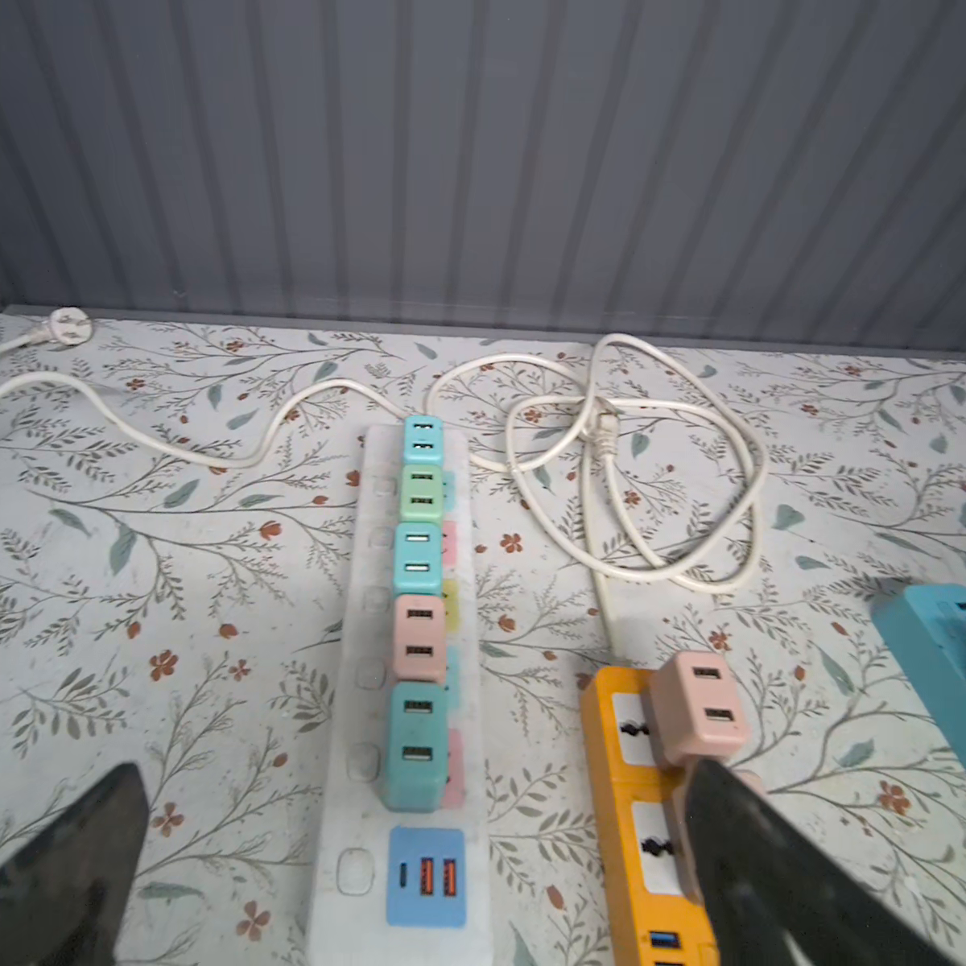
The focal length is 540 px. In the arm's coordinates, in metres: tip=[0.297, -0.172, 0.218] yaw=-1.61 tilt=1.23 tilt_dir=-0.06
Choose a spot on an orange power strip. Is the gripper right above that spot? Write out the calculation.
Orange power strip: pixel (663, 934)
Where the gripper would land: (387, 926)
Gap right in the image ≈ 0.115 m
Gap up in the image ≈ -0.001 m
Image right, in the arm's axes = (cos(yaw), sin(yaw)) = (cos(-1.61), sin(-1.61)) = (-0.039, -0.999)
Image up, in the arm's axes = (-sin(yaw), cos(yaw)) = (0.999, -0.039)
Move = gap right × image right + gap up × image up = 0.115 × (-0.039, -0.999) + (-0.001) × (0.999, -0.039) = (-0.005, -0.115) m
New position = tip + move = (0.297, -0.172) + (-0.005, -0.115) = (0.292, -0.287) m
Length of the move = √((-0.005)² + (-0.115)²) = 0.115 m
Lined up (within 0.02 m)? 0.115 ≥ 0.02, so no
